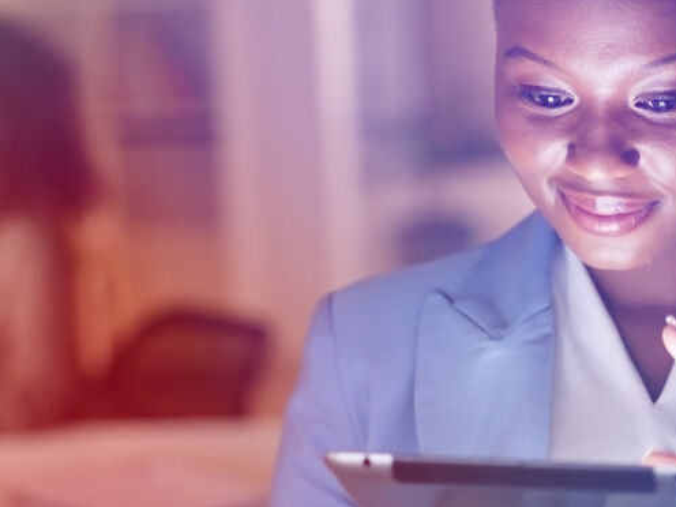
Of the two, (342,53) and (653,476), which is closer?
(653,476)

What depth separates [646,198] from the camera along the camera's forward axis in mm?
1136

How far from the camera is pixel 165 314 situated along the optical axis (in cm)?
310

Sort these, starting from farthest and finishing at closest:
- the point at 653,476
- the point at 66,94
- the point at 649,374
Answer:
the point at 66,94
the point at 649,374
the point at 653,476

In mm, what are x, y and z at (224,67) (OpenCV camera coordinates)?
(-255, -417, 3261)

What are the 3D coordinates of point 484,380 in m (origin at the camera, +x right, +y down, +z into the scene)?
(0.12, 0.10, 1.19)

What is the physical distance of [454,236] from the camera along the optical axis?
2822 millimetres

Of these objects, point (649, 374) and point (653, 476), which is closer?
point (653, 476)

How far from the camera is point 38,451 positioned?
8.52 ft

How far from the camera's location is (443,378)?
1.20 meters

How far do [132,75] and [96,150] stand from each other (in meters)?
0.21

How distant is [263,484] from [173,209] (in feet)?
4.40

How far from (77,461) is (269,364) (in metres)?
0.62

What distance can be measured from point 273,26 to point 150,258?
1.95 feet

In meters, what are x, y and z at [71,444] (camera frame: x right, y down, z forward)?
(-0.49, 0.35, 2.66)

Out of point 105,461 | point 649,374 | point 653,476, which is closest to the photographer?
point 653,476

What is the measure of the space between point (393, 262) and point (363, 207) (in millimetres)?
212

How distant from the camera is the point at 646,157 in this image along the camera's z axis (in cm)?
112

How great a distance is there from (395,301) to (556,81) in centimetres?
24

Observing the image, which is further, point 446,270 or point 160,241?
point 160,241

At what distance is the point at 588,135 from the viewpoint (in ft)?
3.70

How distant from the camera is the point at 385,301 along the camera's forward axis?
4.09 ft

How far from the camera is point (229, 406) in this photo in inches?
117
